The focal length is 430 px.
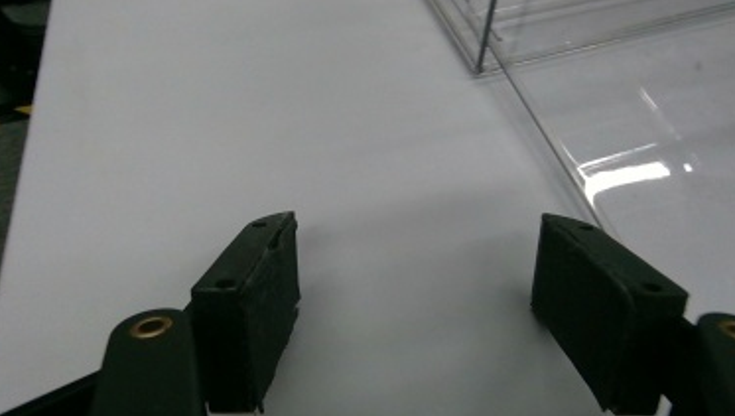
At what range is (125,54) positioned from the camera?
0.163 metres

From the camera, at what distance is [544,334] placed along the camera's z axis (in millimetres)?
95

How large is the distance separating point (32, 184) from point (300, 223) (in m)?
0.086

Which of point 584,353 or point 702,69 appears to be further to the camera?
point 702,69

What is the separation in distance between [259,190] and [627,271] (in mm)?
99

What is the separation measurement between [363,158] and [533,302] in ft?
0.218

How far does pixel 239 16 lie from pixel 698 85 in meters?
0.172

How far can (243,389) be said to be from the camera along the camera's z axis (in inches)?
2.70

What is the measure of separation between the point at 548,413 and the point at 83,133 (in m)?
0.161

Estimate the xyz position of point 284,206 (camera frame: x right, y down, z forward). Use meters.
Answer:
(-0.024, -0.001, 0.127)

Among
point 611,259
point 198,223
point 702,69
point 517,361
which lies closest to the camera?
point 611,259

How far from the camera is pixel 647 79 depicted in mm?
149

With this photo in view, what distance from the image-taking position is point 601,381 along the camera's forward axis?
6.9cm

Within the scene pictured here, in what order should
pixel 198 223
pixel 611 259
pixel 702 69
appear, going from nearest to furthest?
1. pixel 611 259
2. pixel 198 223
3. pixel 702 69

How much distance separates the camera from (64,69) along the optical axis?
0.525 ft

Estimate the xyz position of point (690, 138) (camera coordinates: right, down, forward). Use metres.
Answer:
(0.104, -0.022, 0.135)

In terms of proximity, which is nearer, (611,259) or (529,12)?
(611,259)

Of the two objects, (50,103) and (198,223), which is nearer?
(198,223)

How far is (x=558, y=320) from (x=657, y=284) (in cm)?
2.2

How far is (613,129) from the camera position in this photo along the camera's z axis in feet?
0.453

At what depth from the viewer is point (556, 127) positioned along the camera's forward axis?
0.139 meters

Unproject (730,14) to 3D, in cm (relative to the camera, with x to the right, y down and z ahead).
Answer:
(14.2, -7.6, 16.5)

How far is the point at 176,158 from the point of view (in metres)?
0.137
